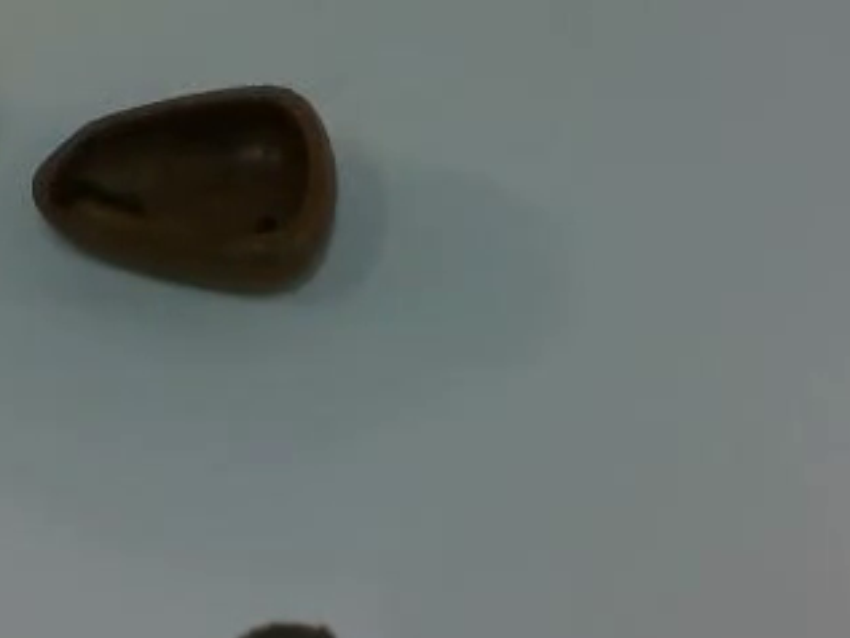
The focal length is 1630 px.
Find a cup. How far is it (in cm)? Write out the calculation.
Location: (191, 188)
Opposite edges: (33, 190), (336, 190)
Size in pixels = 336 - 33 = 303 px
Physical size ~ 9.4 cm
Depth = focal length * physical size / size in pixels = 1630 * 9.4 / 303 = 50.6 cm
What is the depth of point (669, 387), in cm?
47.4
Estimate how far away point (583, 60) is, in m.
0.566
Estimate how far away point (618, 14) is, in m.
0.582
